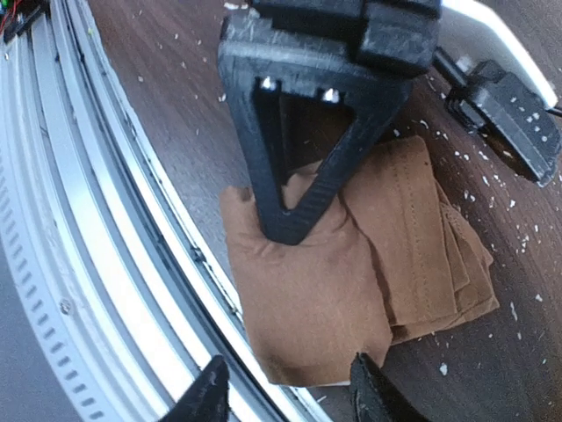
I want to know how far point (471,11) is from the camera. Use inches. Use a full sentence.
Measured from the camera, point (471,11) is 3 inches away.
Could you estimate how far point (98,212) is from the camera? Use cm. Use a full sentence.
The estimated depth of point (98,212) from the camera is 16 centimetres.
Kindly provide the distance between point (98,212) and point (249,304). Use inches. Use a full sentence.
Between point (98,212) and point (249,304), the distance is 5 inches.
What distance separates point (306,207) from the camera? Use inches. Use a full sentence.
The camera is separated from point (306,207) by 5 inches.
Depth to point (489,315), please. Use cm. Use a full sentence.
In this image, the depth of point (489,315) is roughly 13 centimetres.
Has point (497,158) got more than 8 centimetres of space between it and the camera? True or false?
true
